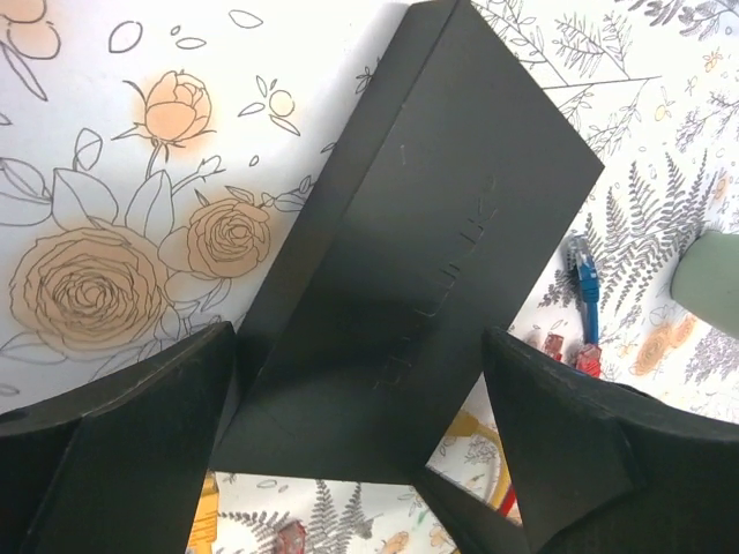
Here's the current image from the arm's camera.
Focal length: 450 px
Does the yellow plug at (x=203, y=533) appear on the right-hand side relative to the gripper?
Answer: No
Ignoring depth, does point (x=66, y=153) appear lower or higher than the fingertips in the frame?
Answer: Higher
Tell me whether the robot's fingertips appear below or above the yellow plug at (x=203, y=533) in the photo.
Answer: Above
